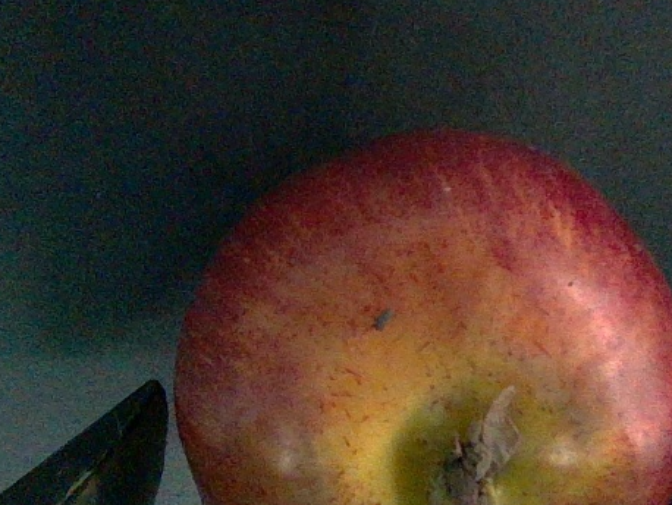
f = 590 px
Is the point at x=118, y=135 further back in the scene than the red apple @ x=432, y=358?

yes

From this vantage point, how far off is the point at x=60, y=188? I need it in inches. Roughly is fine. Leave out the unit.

5

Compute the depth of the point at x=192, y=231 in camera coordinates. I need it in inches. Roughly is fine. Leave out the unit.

5

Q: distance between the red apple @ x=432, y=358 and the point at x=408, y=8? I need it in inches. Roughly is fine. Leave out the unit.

3

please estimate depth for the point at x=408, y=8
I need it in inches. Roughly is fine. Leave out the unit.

4

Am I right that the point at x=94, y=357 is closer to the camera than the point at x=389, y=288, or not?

no

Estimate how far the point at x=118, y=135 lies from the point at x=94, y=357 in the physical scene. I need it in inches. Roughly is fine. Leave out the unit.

2

